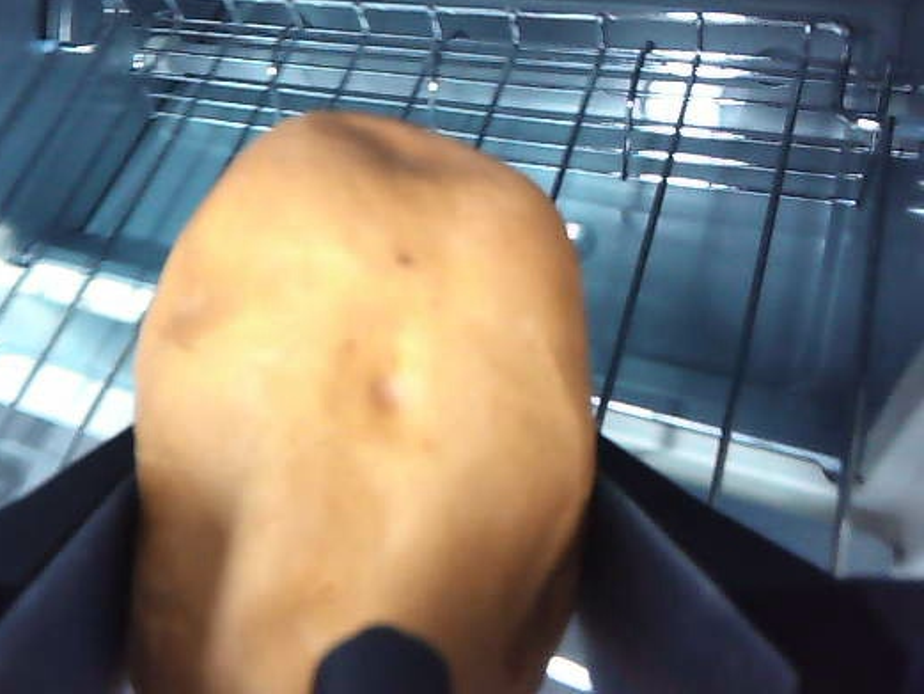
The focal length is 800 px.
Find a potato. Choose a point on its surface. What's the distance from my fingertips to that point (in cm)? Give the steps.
Where the fingertips would meet: pixel (370, 420), depth ≈ 13.4 cm
Potato: pixel (366, 430), depth ≈ 8.1 cm
Ahead = object depth - fingertip depth = 8.1 - 13.4 = -5.3 cm
Right of the fingertips ≈ 0.0 cm
Down from the fingertips ≈ -0.9 cm
Distance = √(ahead² + right² + down²) = √((-5.3)² + 0.0² + (-0.9)²) = 5.4 cm
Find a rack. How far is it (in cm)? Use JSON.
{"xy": [499, 75], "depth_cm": 27.7}
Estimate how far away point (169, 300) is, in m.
0.093
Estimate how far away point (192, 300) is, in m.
0.090
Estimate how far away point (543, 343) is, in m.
0.090
